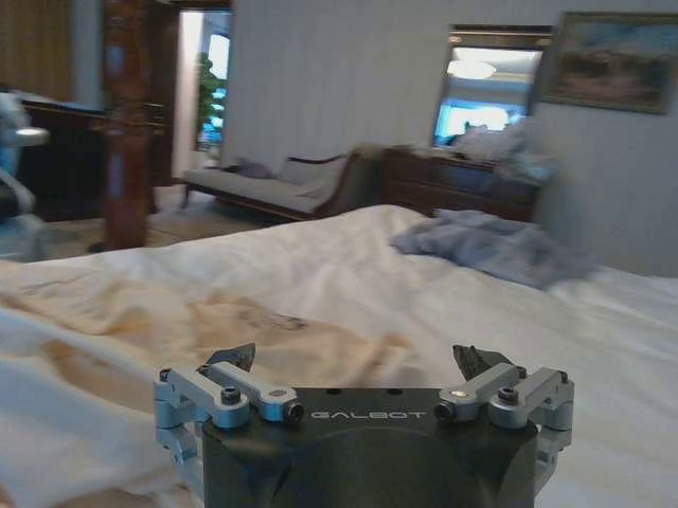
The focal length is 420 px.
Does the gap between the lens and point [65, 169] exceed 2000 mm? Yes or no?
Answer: Yes
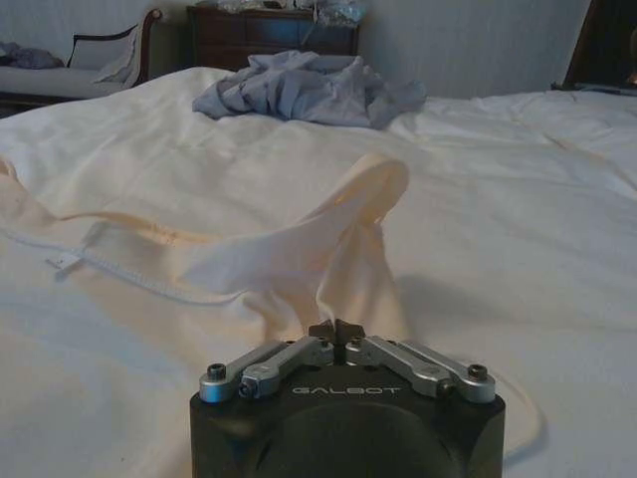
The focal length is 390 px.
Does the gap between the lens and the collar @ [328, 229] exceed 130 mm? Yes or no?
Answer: Yes
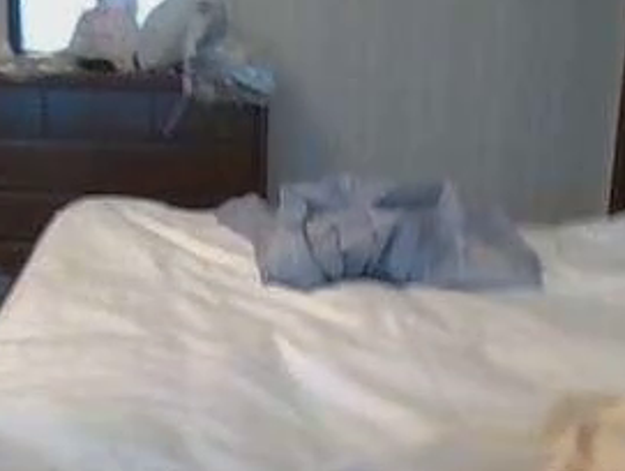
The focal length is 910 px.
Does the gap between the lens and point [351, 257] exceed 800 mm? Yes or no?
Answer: Yes
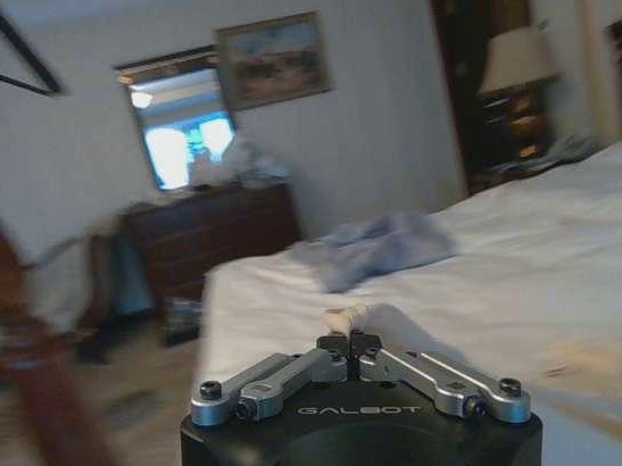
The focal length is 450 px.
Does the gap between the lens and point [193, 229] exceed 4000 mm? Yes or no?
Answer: No
